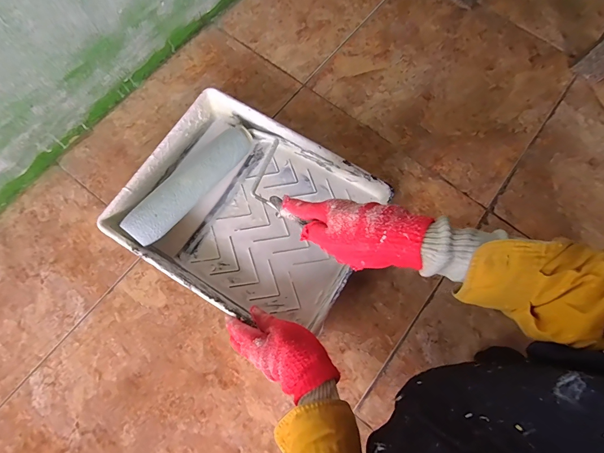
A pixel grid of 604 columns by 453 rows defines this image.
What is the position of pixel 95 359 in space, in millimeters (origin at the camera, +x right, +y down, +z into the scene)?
(-307, 198, 478)

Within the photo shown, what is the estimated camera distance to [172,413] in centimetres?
46.2

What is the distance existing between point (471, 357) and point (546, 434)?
29.7 cm

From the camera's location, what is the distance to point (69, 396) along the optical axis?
0.462 meters

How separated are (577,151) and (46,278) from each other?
94.5 centimetres

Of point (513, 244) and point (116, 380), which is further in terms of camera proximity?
point (116, 380)

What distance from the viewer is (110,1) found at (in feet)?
1.597

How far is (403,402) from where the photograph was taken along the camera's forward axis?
0.384 meters

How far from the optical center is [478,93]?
0.652 m

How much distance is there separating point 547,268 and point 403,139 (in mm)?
381

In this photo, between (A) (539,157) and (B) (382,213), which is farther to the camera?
(A) (539,157)

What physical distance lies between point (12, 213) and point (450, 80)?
82.1 cm

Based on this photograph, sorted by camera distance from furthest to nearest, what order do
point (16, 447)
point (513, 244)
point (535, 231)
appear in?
point (535, 231) → point (16, 447) → point (513, 244)

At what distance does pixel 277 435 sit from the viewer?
36.4 centimetres

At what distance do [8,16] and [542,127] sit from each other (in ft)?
2.784

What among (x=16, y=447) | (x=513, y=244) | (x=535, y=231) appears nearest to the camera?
(x=513, y=244)

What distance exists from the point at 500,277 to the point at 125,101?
65.9 centimetres

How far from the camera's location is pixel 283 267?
19.54 inches

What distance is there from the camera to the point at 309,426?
33.9cm

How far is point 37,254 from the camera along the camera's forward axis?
0.519m

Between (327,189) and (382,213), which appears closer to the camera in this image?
(382,213)

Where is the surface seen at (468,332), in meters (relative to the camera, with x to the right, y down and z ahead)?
(0.260, 0.166, 0.516)

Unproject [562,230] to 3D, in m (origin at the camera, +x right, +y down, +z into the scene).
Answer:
(0.445, 0.007, 0.570)
